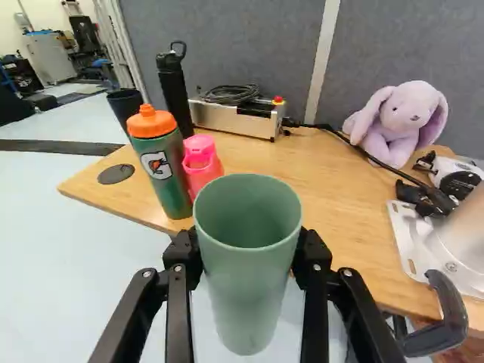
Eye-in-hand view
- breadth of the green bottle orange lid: 6.1 cm.
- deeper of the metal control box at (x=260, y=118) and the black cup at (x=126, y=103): The metal control box.
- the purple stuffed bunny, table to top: 19.7 cm.
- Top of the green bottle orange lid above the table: 19.3 cm.
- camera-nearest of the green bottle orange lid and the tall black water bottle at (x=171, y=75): The green bottle orange lid.
